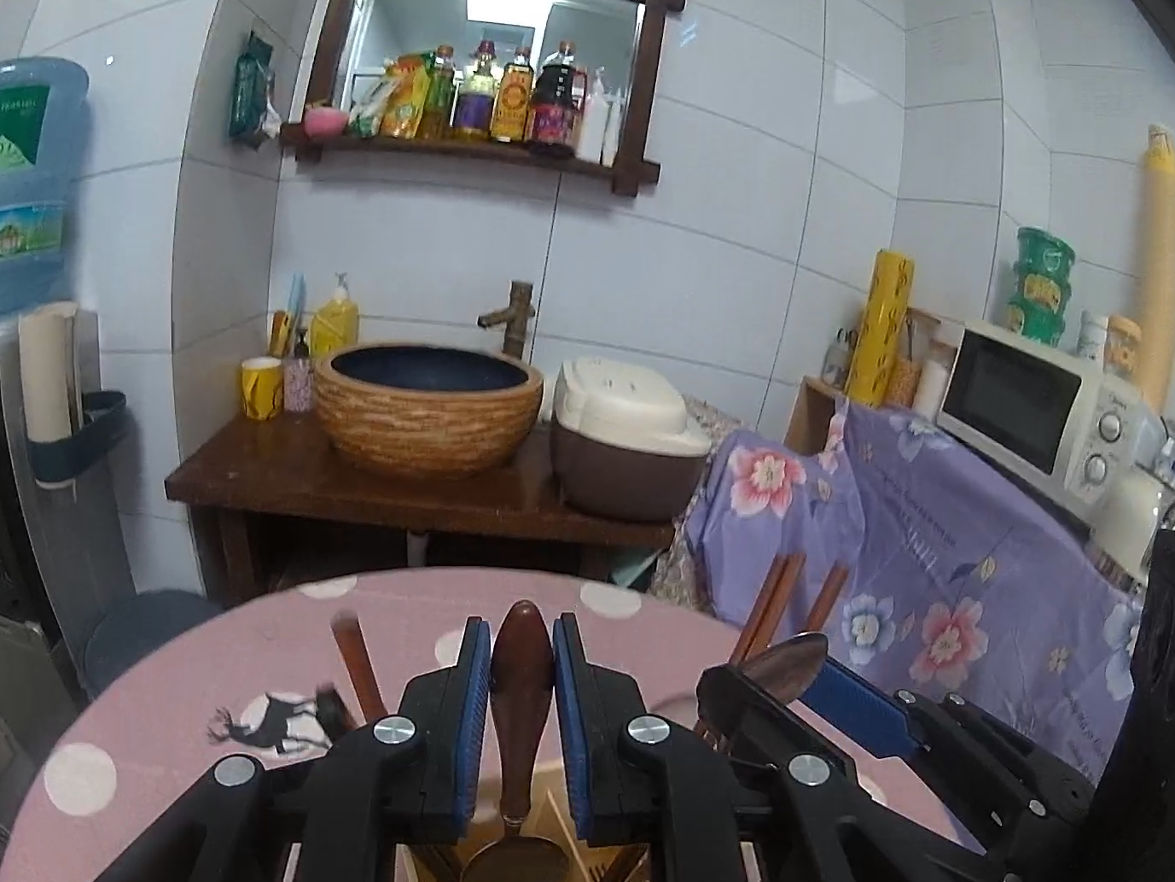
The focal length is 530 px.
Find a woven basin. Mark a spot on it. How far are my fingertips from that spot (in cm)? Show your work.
Where the fingertips would meet: at (521, 634), depth ≈ 13.1 cm
Woven basin: at (427, 411), depth ≈ 69.1 cm
Forward = object depth − fingertip depth = 69.1 − 13.1 = 56.0 cm
Right of the fingertips ≈ -12.7 cm
Down from the fingertips ≈ -15.0 cm
Total distance = √(forward² + right² + down²) = √(56.0² + (-12.7)² + (-15.0)²) = 59.3 cm
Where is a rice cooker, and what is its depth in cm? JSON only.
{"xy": [624, 437], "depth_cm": 67.1}
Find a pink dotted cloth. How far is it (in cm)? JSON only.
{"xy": [180, 693], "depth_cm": 35.2}
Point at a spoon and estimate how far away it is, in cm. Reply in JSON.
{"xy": [521, 693], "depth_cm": 11.4}
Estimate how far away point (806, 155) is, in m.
0.907
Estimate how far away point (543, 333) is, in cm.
108.0
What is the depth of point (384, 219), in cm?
93.7
